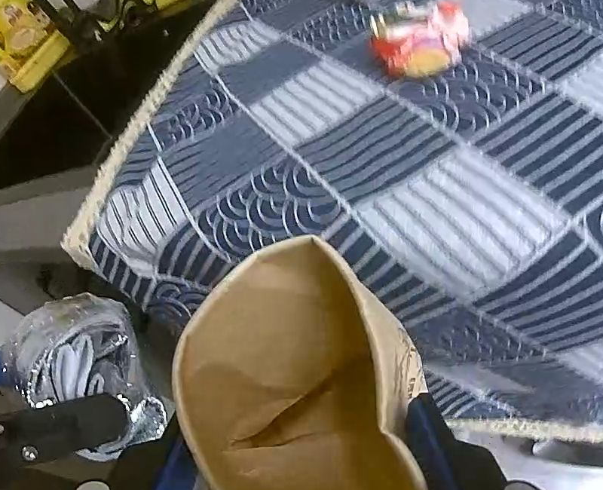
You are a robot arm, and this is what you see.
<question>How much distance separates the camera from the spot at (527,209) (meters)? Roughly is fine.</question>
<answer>0.20 meters</answer>
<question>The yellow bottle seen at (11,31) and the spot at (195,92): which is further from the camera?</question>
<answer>the yellow bottle seen at (11,31)</answer>
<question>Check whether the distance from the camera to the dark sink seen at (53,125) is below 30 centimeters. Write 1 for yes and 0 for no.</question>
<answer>0</answer>
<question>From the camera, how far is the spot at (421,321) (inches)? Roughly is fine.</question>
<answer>10 inches</answer>
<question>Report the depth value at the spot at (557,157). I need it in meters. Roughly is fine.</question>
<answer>0.21 meters</answer>
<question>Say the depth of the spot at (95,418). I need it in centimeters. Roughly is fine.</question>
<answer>14 centimeters</answer>
